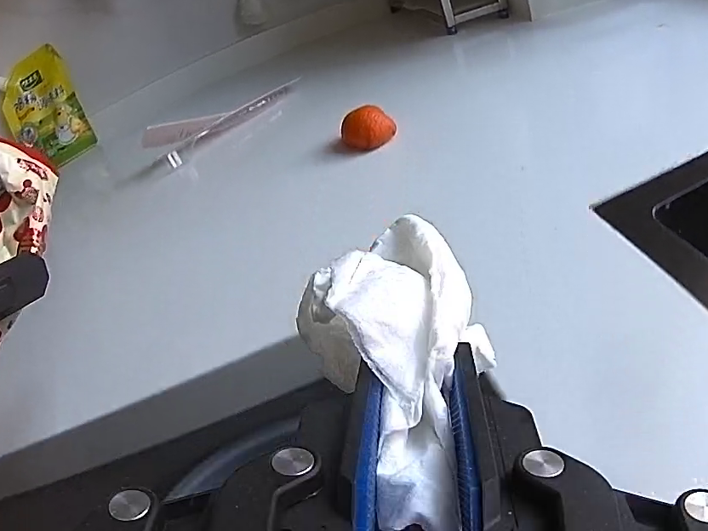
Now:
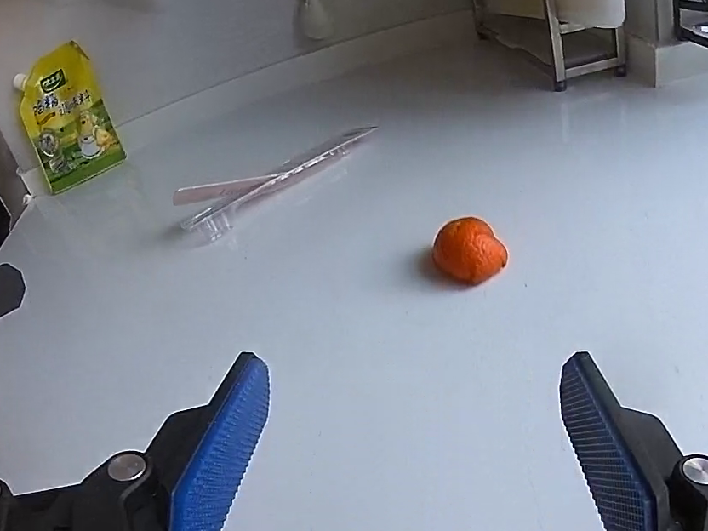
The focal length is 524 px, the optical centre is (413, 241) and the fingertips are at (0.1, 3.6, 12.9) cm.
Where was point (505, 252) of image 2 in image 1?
[394, 123]
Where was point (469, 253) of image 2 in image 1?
[365, 126]
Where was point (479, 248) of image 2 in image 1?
[372, 121]
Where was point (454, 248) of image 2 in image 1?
[354, 125]
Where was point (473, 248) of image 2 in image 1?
[367, 121]
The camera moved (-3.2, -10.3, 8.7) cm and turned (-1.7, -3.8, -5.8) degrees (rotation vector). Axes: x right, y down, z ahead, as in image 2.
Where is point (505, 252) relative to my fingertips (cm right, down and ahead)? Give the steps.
Same point in image 1: (394, 123)
Lens distortion: small
With the camera's turn undone = (394, 123) rotated by (1.7, 3.8, 5.8) degrees = (442, 107)
Parallax in y = 107 - 252 = -145 px
Pixels from centre = 107 - 241 = -134 px
Depth = (focal length * move down - pixels from centre * move ahead) / parallax = (524 * (-10.3) - (-134) * 8.7) / (-145) = (-5397.2 - (-1165.8)) / (-145) = -4231.4 / (-145) = 29.2 cm
Right of the camera = (x - centre x) * depth / focal length = (505 - 413) * 29.2 / 524 = 5.1 cm
Down from the camera = (y - centre y) * depth / focal length = (252 - 241) * 29.2 / 524 = 0.6 cm
From the fingertips = (right, down, depth) - fingertips = (5.1, 0.6, 29.2) - (0.1, 3.6, 12.9) = (5.0, -3.0, 16.3) cm
Between the fingers? no
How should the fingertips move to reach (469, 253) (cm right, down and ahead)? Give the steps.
Same point in image 1: (365, 126)
Lens distortion: small
With the camera's turn undone = (365, 126) rotated by (1.7, 3.8, 5.8) degrees = (412, 107)
Parallax in y = 107 - 253 = -146 px
Pixels from centre = 107 - 241 = -134 px
Depth = (focal length * move down - pixels from centre * move ahead) / parallax = (524 * (-10.3) - (-134) * 8.7) / (-146) = (-5397.2 - (-1165.8)) / (-146) = -4231.4 / (-146) = 29.0 cm
Right of the camera = (x - centre x) * depth / focal length = (469 - 413) * 29.0 / 524 = 3.1 cm
Down from the camera = (y - centre y) * depth / focal length = (253 - 241) * 29.0 / 524 = 0.7 cm
From the fingertips = (right, down, depth) - fingertips = (3.1, 0.7, 29.0) - (0.1, 3.6, 12.9) = (3.0, -2.9, 16.1) cm
Between the fingers? no
